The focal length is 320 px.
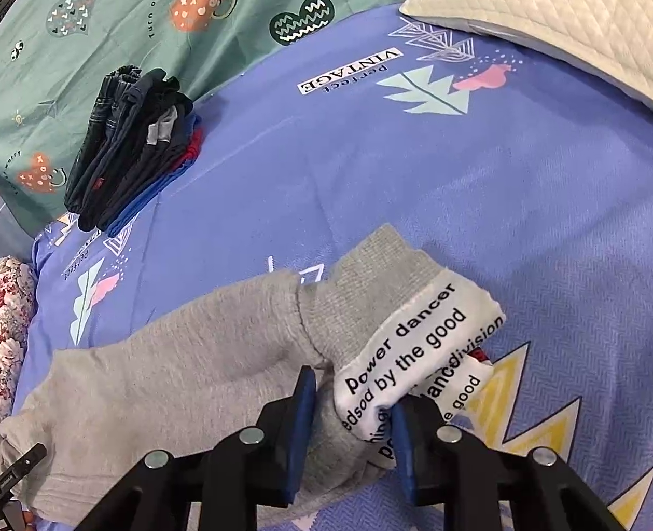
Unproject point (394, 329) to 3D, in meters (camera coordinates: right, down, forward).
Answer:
(0.024, 0.023, 0.110)

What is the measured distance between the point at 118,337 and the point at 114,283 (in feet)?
0.416

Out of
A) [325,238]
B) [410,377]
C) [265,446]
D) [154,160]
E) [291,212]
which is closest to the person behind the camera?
[265,446]

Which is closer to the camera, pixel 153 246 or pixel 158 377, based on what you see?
pixel 158 377

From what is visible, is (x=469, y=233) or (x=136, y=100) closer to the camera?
(x=469, y=233)

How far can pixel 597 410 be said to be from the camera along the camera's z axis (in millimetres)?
79

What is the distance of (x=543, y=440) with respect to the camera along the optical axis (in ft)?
0.285

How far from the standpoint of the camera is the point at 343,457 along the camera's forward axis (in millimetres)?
108

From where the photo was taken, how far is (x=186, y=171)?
0.463 m

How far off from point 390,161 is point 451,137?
6.2 cm

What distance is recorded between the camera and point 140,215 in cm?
46.6

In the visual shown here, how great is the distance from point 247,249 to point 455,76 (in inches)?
13.07

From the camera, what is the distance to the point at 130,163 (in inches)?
16.59

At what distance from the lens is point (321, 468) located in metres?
0.110

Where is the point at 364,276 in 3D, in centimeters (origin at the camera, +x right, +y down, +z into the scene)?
(1.7, 0.5, 14.0)

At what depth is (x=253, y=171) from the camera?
1.213ft

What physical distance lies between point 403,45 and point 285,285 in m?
0.487

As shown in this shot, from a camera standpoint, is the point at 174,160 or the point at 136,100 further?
the point at 174,160

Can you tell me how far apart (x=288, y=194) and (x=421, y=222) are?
5.70 inches

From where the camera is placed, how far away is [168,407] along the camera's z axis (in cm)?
18.3

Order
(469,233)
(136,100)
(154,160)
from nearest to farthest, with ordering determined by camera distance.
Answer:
(469,233)
(136,100)
(154,160)

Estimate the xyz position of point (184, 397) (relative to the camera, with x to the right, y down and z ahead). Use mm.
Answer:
(-94, 83, 180)

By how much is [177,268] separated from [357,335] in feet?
0.871
